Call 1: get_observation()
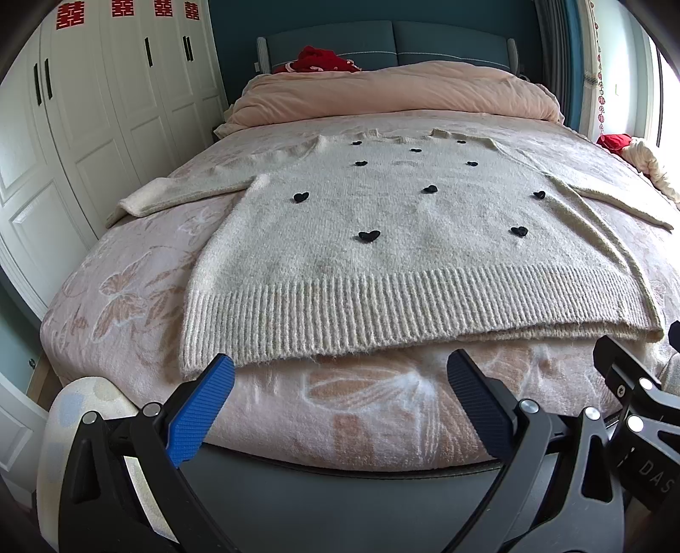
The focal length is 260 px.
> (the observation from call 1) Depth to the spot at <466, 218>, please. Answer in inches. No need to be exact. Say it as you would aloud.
Nine inches.
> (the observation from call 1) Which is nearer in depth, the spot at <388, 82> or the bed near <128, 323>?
The bed near <128, 323>.
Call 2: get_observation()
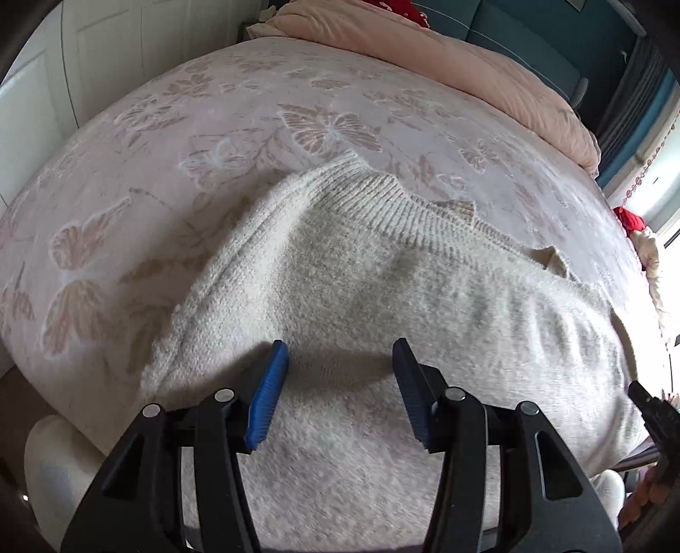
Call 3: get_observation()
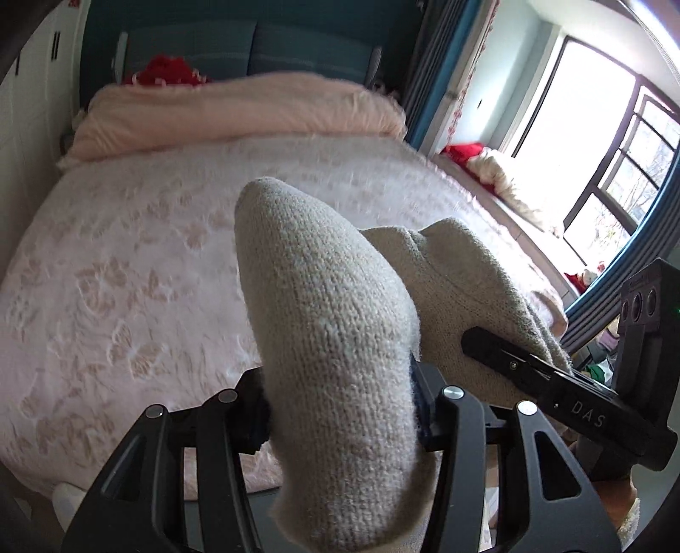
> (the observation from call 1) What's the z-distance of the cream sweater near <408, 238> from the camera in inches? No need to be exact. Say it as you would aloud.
Nine inches.
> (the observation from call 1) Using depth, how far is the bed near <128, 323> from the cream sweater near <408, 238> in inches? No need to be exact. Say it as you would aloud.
Eleven inches.
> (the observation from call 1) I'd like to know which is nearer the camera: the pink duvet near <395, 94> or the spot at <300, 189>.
The spot at <300, 189>.
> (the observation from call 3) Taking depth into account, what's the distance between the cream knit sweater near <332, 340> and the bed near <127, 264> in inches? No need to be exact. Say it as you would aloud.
Twenty-one inches.
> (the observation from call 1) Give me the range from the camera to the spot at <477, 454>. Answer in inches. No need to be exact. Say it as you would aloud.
Four inches.
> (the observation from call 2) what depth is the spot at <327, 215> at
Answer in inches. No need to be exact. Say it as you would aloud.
Six inches.
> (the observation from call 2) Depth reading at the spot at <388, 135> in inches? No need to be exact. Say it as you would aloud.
Eleven inches.
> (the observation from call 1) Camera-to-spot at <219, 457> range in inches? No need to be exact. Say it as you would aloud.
Five inches.
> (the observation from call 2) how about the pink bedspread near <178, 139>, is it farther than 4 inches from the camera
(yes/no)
Yes.
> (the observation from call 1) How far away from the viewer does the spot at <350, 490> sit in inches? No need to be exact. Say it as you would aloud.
Four inches.
